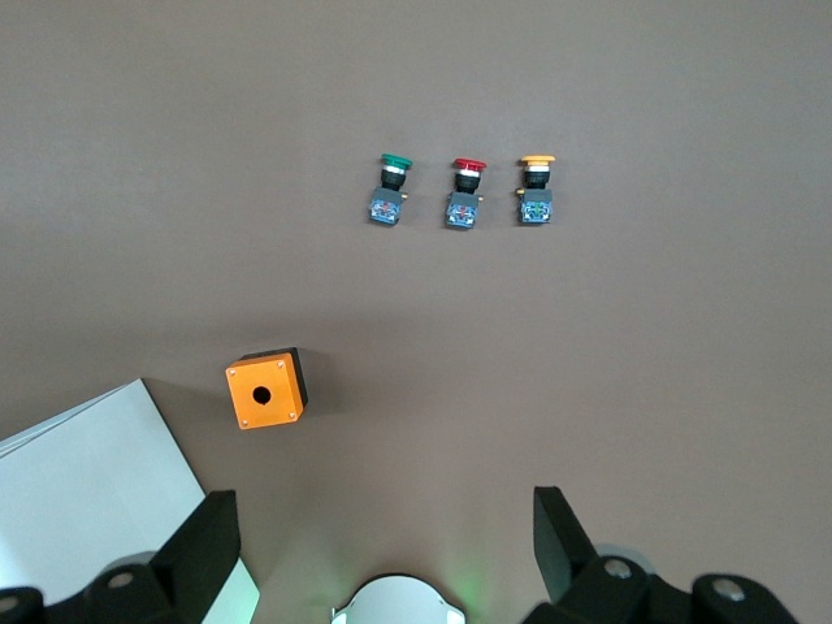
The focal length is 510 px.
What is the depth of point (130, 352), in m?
0.655
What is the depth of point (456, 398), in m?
0.665
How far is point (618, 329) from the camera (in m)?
0.647
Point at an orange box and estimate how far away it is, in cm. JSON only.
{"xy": [267, 386], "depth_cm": 59.6}
